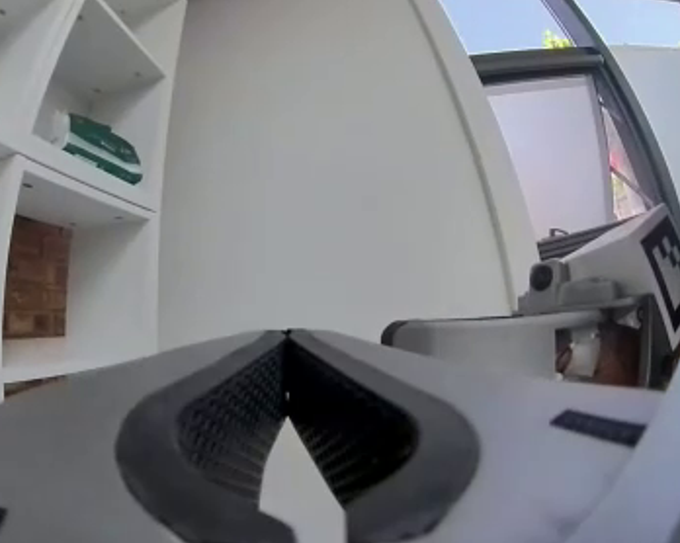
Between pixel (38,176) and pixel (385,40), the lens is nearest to pixel (38,176).
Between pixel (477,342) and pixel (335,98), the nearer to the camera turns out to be pixel (477,342).
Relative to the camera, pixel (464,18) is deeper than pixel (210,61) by 30.4 centimetres.
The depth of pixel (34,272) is 45.9 centimetres.
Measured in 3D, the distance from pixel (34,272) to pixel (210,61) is 95.4 centimetres.
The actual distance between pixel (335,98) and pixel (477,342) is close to 89.0 centimetres.
